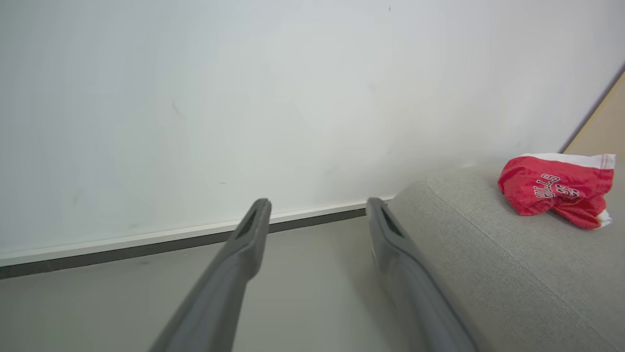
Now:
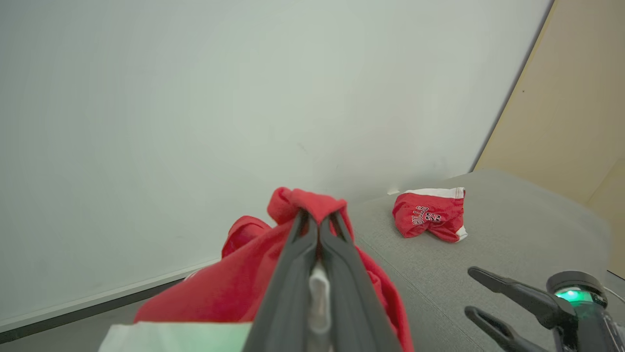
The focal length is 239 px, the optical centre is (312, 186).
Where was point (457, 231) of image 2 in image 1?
[598, 215]
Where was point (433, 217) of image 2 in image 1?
[569, 190]
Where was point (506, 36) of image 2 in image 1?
out of view
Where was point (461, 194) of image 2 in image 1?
[610, 164]
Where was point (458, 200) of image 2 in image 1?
[606, 171]
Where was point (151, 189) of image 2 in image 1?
[197, 120]
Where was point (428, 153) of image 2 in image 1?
[517, 128]
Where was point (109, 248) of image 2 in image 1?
[147, 186]
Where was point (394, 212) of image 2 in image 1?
[502, 181]
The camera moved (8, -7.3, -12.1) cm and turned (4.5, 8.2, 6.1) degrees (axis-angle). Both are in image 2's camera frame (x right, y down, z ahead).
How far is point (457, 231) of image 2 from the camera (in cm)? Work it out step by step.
In image 1: (598, 215)
Lens distortion: too large to triangulate
Depth: about 53.6 cm
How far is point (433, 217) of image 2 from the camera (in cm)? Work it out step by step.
In image 1: (569, 190)
Lens distortion: too large to triangulate
Depth: about 54.1 cm
